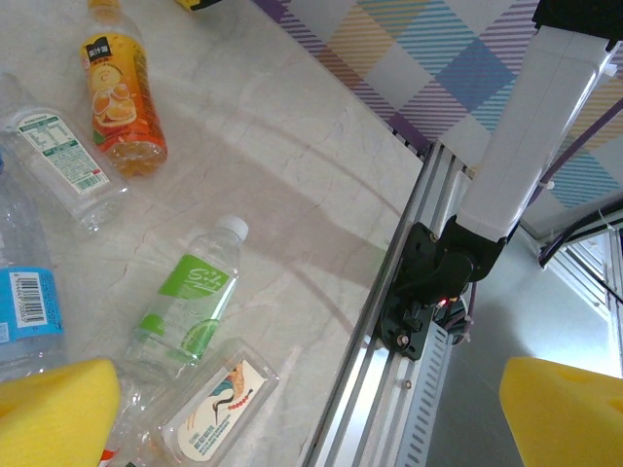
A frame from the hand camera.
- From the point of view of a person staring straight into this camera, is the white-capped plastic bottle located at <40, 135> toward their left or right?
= right
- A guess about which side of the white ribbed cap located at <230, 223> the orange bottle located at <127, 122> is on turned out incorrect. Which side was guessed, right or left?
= right
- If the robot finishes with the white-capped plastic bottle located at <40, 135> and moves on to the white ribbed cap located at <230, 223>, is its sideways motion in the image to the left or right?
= right
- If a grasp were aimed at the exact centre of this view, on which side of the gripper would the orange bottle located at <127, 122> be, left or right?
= left
